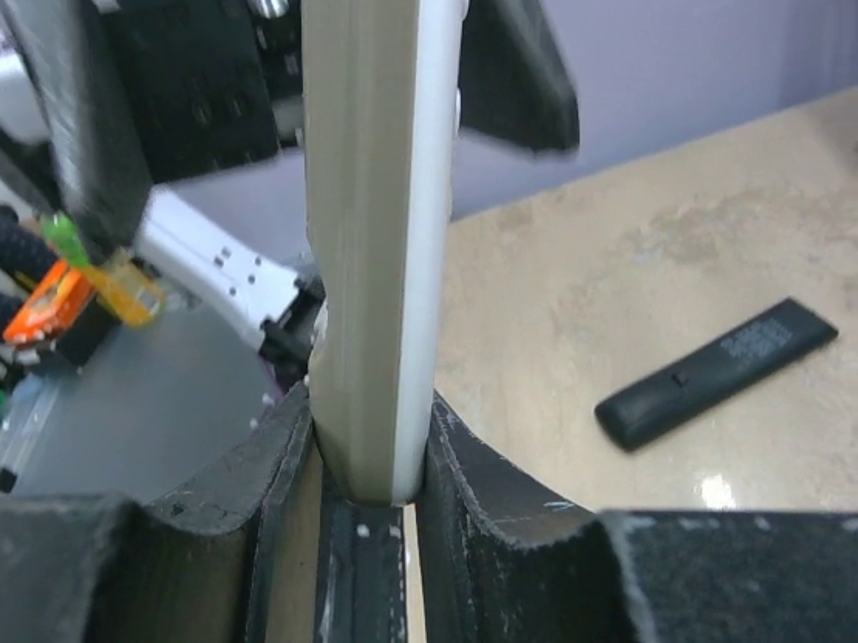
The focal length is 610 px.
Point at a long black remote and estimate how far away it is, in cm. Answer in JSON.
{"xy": [784, 333], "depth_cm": 45.8}
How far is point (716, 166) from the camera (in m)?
0.62
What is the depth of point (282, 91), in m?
0.18
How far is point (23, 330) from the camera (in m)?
0.83
